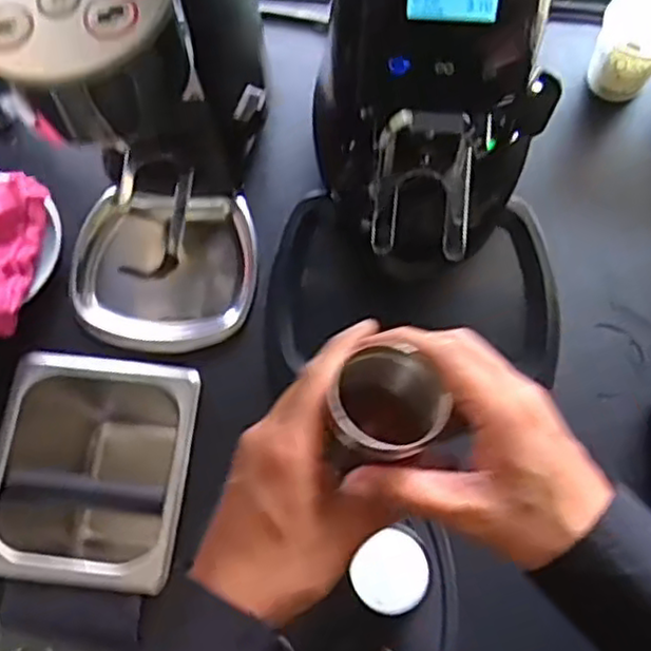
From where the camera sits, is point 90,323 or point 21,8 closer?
point 21,8

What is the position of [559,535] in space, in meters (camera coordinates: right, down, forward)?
(0.109, 0.098, 0.341)

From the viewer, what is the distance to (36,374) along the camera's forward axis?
61.9cm

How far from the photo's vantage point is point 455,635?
0.547 m

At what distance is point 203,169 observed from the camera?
0.611 metres

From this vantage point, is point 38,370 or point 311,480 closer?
point 311,480

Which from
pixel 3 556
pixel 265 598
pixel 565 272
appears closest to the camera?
pixel 265 598

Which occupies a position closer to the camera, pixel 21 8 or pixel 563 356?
pixel 21 8

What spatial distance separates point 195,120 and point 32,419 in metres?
0.288

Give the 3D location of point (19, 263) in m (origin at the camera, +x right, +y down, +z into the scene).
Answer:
(-0.265, -0.054, 0.621)

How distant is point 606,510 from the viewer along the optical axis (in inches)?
13.67

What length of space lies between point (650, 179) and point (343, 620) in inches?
19.33

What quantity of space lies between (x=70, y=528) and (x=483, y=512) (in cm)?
50.1

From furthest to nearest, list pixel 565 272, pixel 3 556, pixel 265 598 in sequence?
pixel 565 272, pixel 3 556, pixel 265 598

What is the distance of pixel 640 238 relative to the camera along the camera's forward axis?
27.50 inches

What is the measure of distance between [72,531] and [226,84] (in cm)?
45.0

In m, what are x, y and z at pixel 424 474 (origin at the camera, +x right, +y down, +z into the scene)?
(0.049, 0.074, 0.360)

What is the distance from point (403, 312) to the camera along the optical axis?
2.143ft

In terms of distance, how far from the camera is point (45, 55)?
37.6 centimetres

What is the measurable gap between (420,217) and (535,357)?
157 millimetres

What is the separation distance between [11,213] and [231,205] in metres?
0.196

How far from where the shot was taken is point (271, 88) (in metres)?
0.715

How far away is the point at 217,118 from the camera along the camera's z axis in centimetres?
57.8
